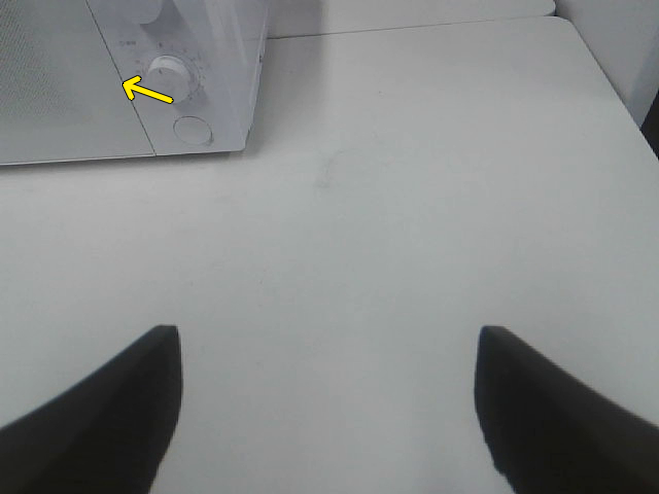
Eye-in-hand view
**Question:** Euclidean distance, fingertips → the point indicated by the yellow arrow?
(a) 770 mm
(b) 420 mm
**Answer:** b

